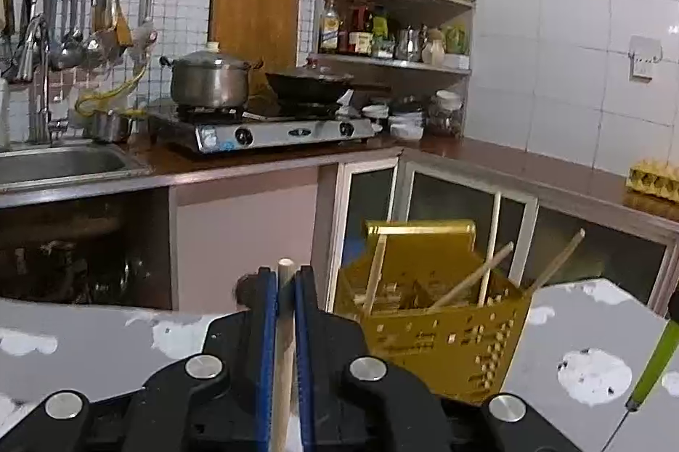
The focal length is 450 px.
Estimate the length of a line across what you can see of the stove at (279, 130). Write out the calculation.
Real span ≈ 77.4 cm
Edges: (148, 125), (372, 135)
Apparent span = √((372 − 148)² + (135 − 125)²) = 224 px
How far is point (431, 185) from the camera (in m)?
1.556
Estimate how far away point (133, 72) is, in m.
1.489
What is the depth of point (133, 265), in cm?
132.7
